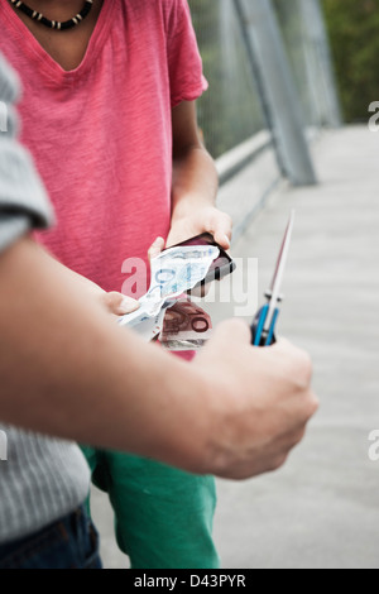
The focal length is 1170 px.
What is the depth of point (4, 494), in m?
0.878
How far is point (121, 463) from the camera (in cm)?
127.0
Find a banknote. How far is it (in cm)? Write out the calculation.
Position in the image: (172, 279)
Endpoints: (120, 325), (214, 245)
Size in the image = sqrt((214 - 120)^2 + (325 - 245)^2) = 123 px
True size ≈ 12.5 cm
Depth = focal length * true size / size in the image = 1170 * 12.5 / 123 = 118.9 cm
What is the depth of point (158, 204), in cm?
129.6
